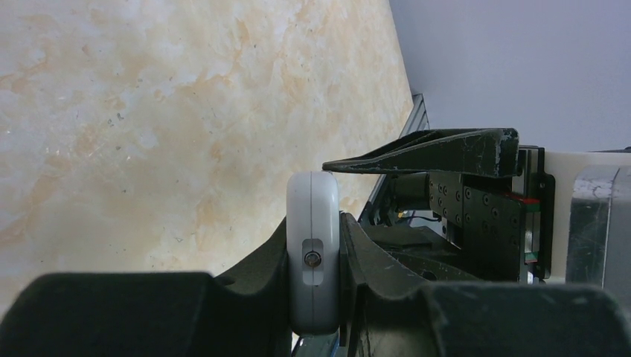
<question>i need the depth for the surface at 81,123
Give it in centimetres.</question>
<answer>17.5</answer>
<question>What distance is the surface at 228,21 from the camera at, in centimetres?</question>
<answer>26.7</answer>
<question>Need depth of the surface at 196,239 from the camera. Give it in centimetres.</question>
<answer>23.3</answer>
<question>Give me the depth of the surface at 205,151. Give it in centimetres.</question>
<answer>24.3</answer>
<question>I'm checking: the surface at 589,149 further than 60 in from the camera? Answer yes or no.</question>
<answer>No.</answer>
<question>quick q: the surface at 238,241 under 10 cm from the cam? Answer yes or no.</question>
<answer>No.</answer>
